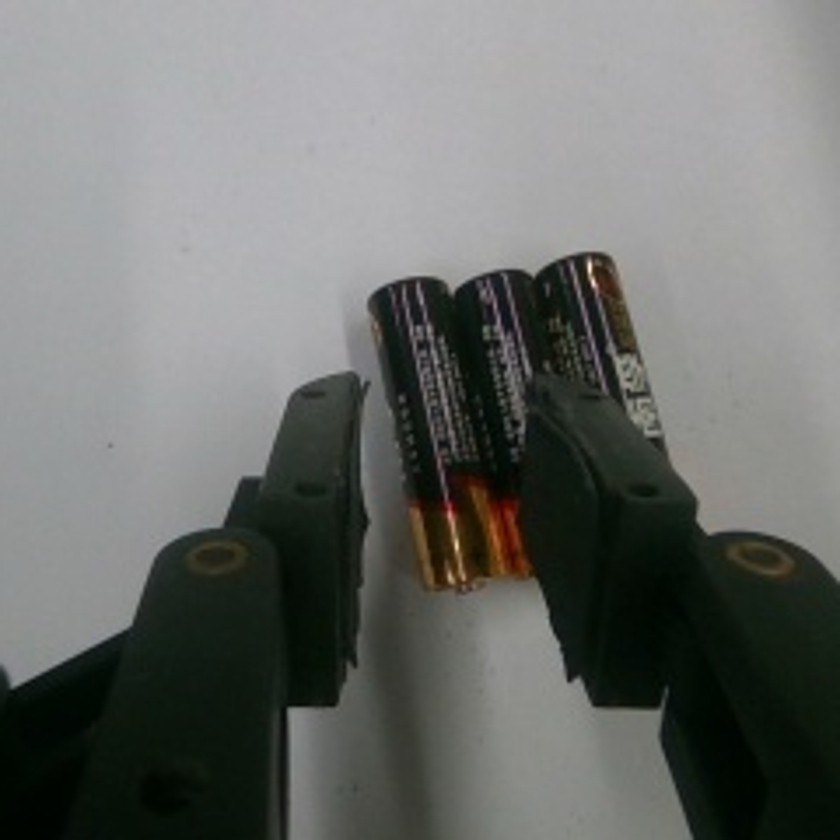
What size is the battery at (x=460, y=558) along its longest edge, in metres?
The actual length of the battery at (x=460, y=558) is close to 0.049 metres.

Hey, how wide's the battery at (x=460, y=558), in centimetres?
The physical width of the battery at (x=460, y=558) comes out to 1.2 centimetres.

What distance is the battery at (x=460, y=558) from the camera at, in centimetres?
Seen from the camera, the battery at (x=460, y=558) lies at a depth of 11.6 centimetres.

